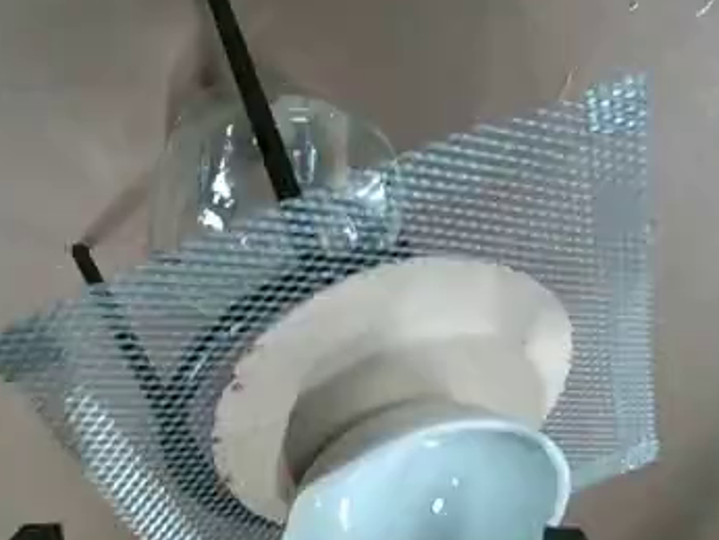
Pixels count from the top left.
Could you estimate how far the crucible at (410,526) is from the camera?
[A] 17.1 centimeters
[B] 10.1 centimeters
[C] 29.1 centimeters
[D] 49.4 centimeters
A
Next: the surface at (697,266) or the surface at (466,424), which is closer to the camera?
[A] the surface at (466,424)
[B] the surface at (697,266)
A
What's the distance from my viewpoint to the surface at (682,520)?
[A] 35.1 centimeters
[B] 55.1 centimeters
B
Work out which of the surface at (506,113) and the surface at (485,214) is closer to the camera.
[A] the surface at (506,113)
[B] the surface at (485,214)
B
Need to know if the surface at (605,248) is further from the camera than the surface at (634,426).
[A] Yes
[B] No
B
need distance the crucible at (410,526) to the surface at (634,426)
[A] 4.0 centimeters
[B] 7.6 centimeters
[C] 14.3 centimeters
B
